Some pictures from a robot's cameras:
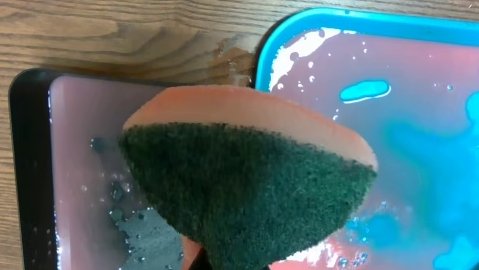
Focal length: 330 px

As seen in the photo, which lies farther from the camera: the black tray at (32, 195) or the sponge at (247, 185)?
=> black tray
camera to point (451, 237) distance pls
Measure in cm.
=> 31.2
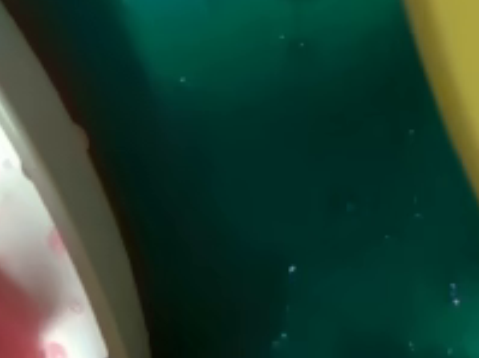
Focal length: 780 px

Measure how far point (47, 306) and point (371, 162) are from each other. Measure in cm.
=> 4.3
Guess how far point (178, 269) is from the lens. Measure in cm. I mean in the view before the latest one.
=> 31.9
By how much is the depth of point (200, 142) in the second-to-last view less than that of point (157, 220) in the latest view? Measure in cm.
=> 2.3
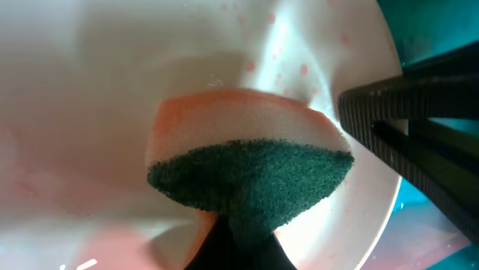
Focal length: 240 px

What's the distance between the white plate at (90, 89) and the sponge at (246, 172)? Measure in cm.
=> 5.1
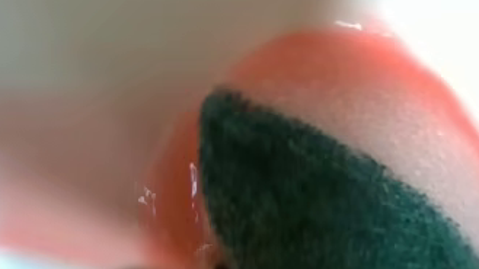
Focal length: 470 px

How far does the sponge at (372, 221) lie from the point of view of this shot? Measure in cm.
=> 7.2
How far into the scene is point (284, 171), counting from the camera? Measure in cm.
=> 7.2
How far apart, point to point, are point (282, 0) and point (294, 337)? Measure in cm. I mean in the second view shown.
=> 3.9
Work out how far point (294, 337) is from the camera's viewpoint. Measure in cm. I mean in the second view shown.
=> 9.2
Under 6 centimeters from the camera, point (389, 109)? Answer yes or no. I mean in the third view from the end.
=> no
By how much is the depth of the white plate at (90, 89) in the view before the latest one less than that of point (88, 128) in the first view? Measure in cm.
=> 21.2
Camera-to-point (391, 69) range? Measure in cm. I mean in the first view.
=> 27.2
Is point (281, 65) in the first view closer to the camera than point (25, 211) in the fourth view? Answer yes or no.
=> no
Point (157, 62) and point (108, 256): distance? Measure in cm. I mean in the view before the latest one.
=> 7.7
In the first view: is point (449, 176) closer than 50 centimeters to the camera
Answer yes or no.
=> yes
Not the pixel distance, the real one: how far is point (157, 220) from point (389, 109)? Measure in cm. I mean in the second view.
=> 2.9
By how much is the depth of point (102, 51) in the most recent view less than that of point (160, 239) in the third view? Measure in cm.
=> 2.3
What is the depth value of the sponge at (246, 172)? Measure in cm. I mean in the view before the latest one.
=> 6.3
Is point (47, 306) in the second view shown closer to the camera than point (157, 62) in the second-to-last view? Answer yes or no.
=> no
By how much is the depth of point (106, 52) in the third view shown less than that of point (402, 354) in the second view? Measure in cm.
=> 2.2
